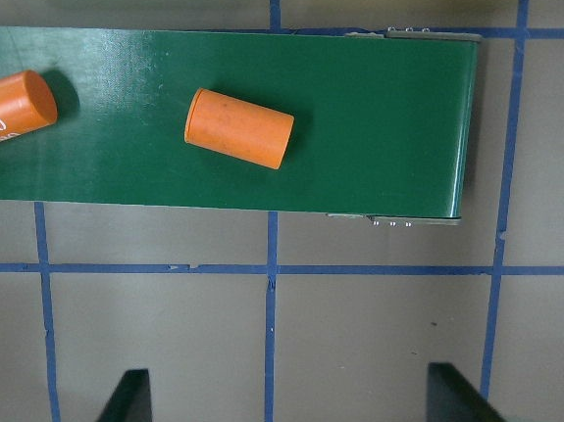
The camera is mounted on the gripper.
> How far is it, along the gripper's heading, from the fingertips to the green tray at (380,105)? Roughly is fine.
about 24 centimetres
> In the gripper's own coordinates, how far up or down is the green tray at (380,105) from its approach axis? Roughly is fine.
up: 12 centimetres
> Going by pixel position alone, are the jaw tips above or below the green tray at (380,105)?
below
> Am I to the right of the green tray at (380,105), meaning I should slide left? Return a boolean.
false
